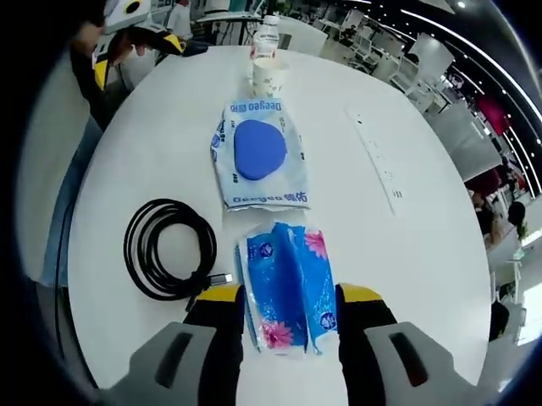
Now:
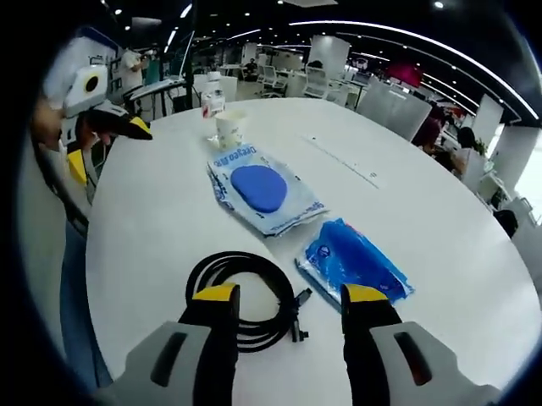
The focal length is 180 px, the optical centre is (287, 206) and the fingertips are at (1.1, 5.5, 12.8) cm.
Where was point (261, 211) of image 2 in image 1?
[240, 174]
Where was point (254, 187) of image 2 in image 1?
[250, 146]
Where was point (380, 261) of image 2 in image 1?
[305, 300]
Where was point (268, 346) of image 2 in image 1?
[164, 299]
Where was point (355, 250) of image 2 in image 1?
[291, 269]
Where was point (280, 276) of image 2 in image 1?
[207, 246]
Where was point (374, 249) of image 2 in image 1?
[319, 278]
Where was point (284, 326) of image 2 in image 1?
[185, 292]
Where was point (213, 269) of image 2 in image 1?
[162, 212]
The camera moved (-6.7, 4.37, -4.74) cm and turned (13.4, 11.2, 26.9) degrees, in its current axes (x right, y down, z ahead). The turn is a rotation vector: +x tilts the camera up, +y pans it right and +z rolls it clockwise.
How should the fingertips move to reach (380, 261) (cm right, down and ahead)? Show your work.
In image 1: (305, 300)
Lens distortion: noticeable, but triangulation still works here
Without the rotation = (305, 300) rotated by (-13.4, -11.2, -26.9) degrees = (328, 343)
Parallax in y = 343 - 261 = 82 px
Pixels from centre = 343 - 206 = 137 px
Depth = (focal length · move down - pixels from centre · move ahead) / parallax = (180 · 4.37 - 137 · (-4.74)) / 82 = (786.6 - (-649.38)) / 82 = 1435.98 / 82 = 17.5 cm
Right of the camera ≈ 10.4 cm
Down from the camera ≈ 6.2 cm
From the fingertips = (right, down, depth) - fingertips = (10.4, 6.2, 17.5) - (1.1, 5.5, 12.8) = (9.3, 0.7, 4.7) cm
Is that point where the fingertips would close? no
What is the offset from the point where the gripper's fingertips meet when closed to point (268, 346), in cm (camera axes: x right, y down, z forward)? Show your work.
In image 1: (164, 299)
Lens distortion: too large to triangulate
Depth ≈ 13.3 cm
Right of the camera ≈ -1.8 cm
Down from the camera ≈ 13.4 cm
From the fingertips = (right, down, depth) - fingertips = (-1.8, 13.4, 13.3) - (1.1, 5.5, 12.8) = (-2.9, 7.9, 0.5) cm
Is that point where the fingertips would close? no
